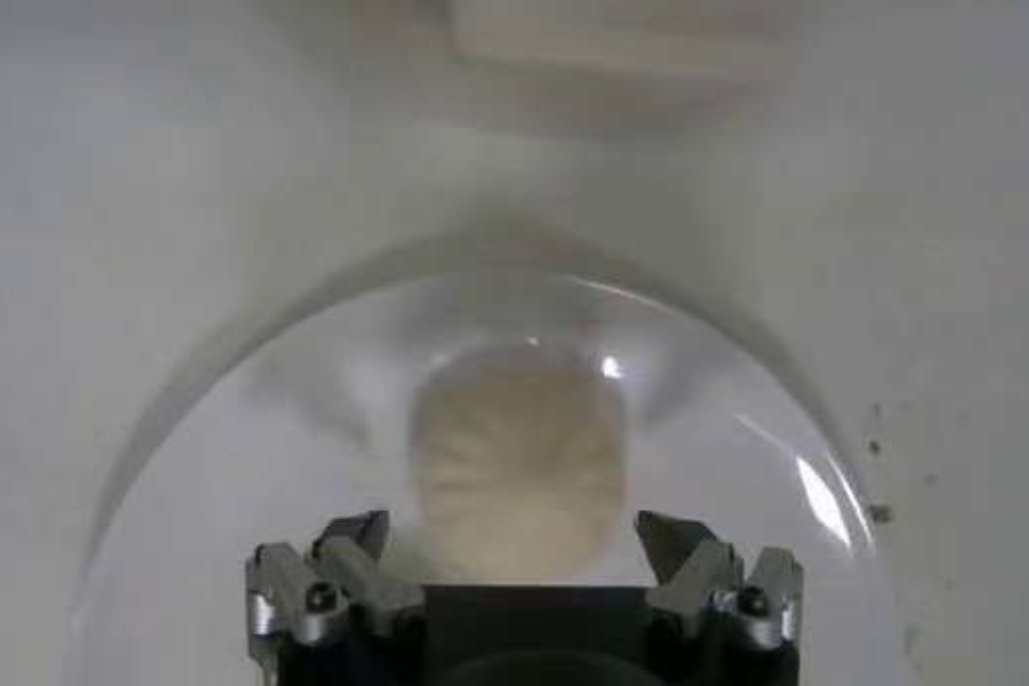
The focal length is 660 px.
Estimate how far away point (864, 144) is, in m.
0.295
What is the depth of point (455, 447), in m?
0.253
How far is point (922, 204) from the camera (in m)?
0.297
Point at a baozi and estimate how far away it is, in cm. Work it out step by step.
Position in the image: (517, 467)
Opposite edges: (409, 461), (625, 461)
Size in the image = 625 − 409 = 216 px
True size ≈ 8.6 cm
Depth = focal length × true size ÷ size in the image = 660 × 8.6 ÷ 216 = 26.3 cm
